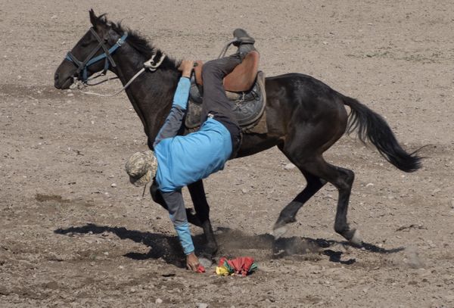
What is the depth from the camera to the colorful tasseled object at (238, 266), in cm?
1521.9
